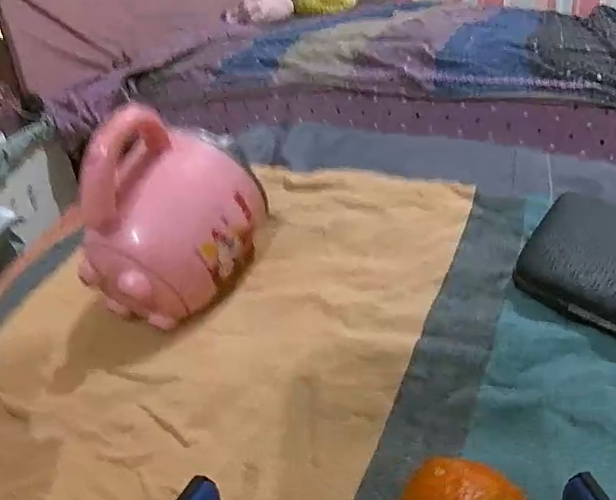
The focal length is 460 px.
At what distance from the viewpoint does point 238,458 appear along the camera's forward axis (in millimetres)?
139

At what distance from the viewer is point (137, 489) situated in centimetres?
13.2

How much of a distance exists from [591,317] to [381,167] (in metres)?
0.164

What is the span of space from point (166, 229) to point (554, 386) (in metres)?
0.159

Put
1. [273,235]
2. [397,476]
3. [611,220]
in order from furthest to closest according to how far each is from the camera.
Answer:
[273,235], [611,220], [397,476]

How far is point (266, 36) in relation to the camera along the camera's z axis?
104.0 centimetres

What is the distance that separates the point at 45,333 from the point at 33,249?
120 millimetres

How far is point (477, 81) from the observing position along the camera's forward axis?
2.159ft

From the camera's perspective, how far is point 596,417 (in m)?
0.127

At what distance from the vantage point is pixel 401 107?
728 mm

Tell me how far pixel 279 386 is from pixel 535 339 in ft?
0.326

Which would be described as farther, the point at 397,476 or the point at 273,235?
the point at 273,235

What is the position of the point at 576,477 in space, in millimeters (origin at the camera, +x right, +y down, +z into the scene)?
(65, 53, 87)

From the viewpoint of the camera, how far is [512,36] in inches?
30.39

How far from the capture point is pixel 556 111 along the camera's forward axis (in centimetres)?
60.5

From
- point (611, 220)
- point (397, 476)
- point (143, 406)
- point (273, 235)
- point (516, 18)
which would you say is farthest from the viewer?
point (516, 18)

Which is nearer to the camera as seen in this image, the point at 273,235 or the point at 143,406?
the point at 143,406

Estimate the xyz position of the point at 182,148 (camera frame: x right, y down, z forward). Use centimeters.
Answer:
(-5.3, -4.4, 18.7)

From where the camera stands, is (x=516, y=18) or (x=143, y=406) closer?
(x=143, y=406)

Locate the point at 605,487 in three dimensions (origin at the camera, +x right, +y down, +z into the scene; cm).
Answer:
(9.0, 7.0, 10.6)

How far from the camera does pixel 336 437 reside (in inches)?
5.56

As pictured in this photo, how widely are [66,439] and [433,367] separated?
146mm

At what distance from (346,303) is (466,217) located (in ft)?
0.261
